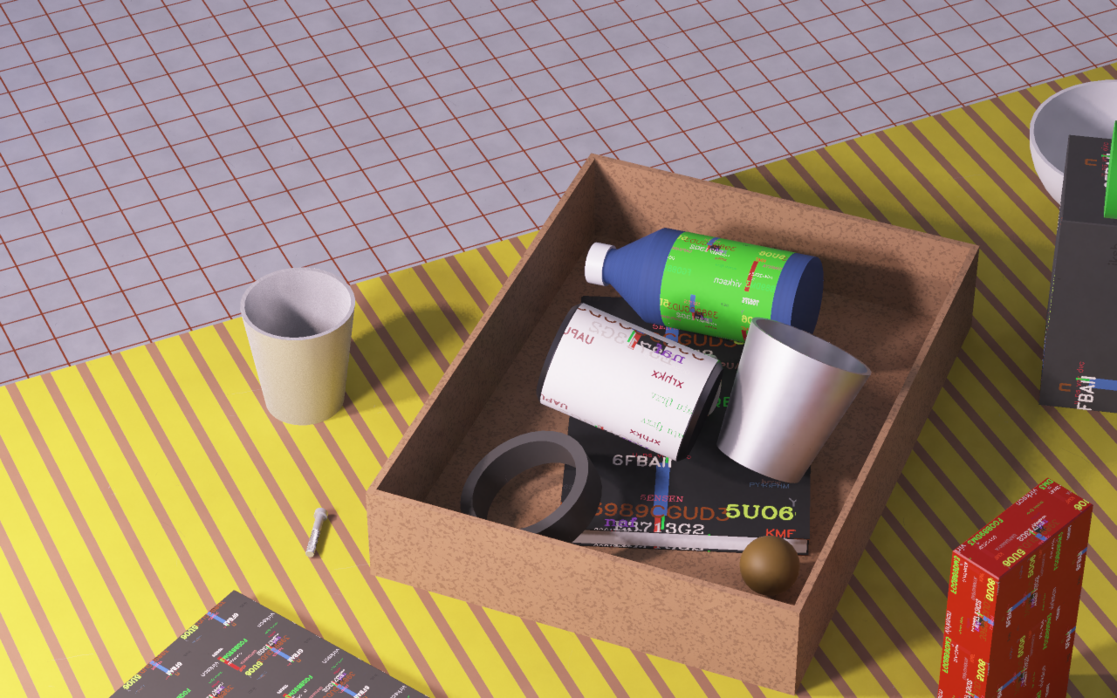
> depth of the ball at (770, 565)
2.08 metres
> Give me the range from the camera to the bolt at (316, 530).
2.15 metres
> ok so the surface at (1111, 596) and the surface at (140, 298), which one is further away from the camera in this shot
the surface at (140, 298)
